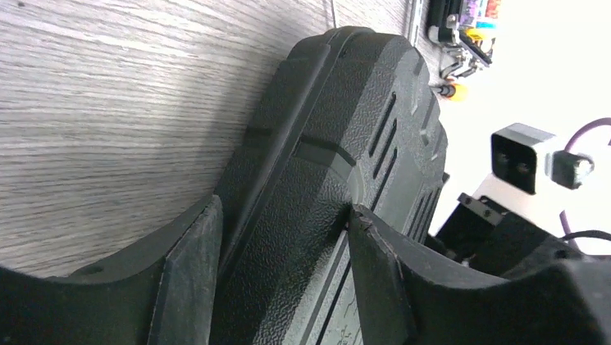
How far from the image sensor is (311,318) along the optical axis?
14.0 centimetres

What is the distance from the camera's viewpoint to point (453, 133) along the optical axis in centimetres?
67.5

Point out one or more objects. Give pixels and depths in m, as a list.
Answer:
- tool kit [339, 117]: 0.135 m

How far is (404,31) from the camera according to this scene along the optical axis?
35.3cm

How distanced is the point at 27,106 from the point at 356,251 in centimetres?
11.2

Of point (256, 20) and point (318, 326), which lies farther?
point (256, 20)

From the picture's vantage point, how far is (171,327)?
7.5cm

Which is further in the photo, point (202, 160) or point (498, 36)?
point (498, 36)

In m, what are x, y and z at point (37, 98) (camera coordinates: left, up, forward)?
(0.083, 0.023, 0.105)

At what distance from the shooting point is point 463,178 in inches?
30.02

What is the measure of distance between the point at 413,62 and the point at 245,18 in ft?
0.273

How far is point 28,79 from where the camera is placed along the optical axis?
0.335 ft

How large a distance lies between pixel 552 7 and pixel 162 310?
0.834 meters

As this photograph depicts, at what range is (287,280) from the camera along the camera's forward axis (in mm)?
124

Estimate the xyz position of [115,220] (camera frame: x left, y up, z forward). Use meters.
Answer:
(0.074, -0.019, 0.135)

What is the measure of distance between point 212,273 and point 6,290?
80 millimetres

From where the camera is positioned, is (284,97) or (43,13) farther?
(284,97)

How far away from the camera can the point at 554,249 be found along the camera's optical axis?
212mm
